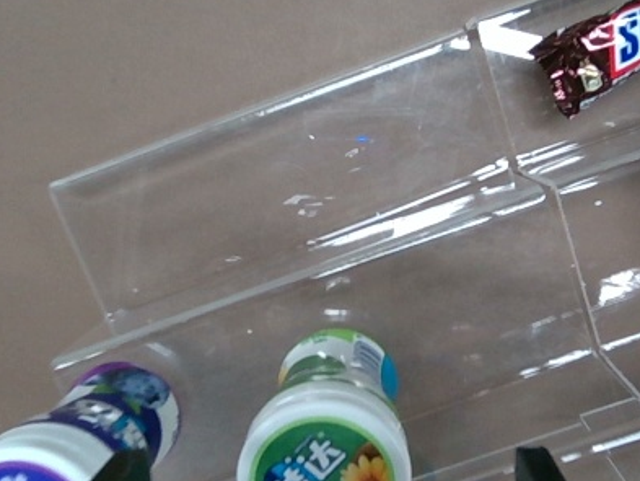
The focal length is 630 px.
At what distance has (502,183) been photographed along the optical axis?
0.34m

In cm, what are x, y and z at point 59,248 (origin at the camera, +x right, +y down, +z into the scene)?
(-14.9, 0.5, 37.6)

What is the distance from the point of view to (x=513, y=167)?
343 millimetres

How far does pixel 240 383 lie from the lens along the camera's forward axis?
1.230 feet

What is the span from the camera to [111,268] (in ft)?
1.23

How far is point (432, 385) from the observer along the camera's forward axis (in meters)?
0.36

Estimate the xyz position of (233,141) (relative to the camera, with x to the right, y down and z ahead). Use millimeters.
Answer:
(-48, -56, 357)

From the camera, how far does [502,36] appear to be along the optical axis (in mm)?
334

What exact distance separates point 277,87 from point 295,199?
6.3cm

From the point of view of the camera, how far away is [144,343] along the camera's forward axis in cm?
37.6

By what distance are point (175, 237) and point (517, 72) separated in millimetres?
213

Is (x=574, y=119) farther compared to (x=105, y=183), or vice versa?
(x=105, y=183)

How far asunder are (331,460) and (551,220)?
0.21 metres

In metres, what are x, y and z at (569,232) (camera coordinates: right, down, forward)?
(0.141, -0.005, 0.344)

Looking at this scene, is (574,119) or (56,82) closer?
(574,119)

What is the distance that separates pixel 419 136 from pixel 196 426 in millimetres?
214

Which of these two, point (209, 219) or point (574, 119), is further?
point (209, 219)

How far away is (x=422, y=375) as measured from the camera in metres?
0.36

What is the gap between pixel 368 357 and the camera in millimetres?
256

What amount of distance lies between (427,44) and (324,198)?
0.10m

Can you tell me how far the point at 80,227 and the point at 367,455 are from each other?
24.5cm
